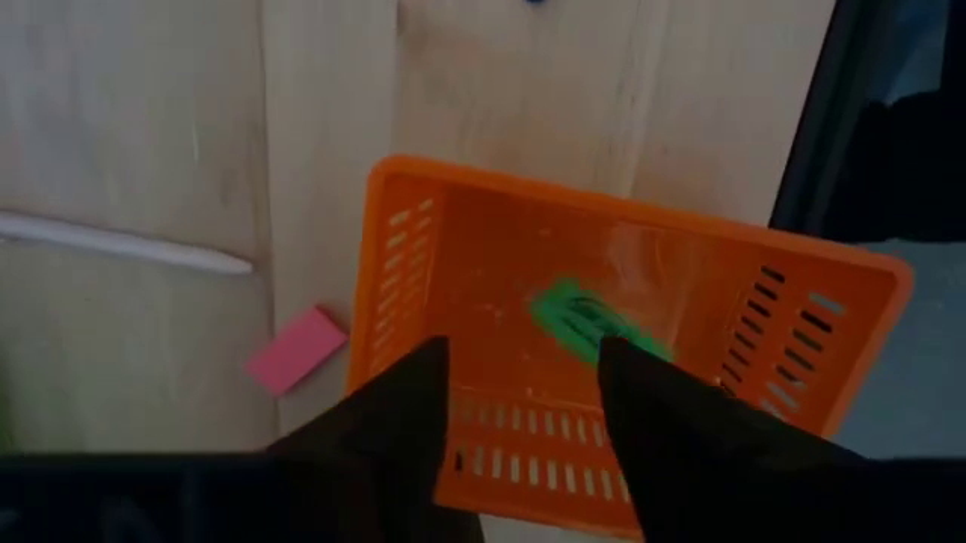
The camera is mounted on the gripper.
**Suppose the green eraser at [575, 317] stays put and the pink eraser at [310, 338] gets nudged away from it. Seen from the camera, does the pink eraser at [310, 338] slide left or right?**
Left

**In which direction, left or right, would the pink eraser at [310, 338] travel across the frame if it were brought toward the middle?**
Right

